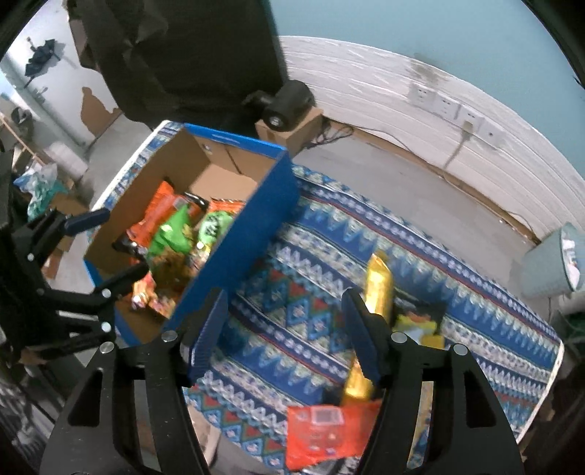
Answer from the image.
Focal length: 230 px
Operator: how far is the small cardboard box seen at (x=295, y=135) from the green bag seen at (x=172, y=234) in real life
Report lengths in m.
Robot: roughly 0.661 m
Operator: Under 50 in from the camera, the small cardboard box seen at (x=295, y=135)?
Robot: yes
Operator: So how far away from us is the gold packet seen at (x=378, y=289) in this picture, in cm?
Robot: roughly 24.1 cm
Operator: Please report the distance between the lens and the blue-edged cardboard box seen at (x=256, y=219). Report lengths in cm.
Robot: roughly 26.7 cm
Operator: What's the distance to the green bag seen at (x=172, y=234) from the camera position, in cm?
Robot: roughly 29.3 cm
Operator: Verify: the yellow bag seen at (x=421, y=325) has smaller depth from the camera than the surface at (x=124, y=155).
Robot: yes
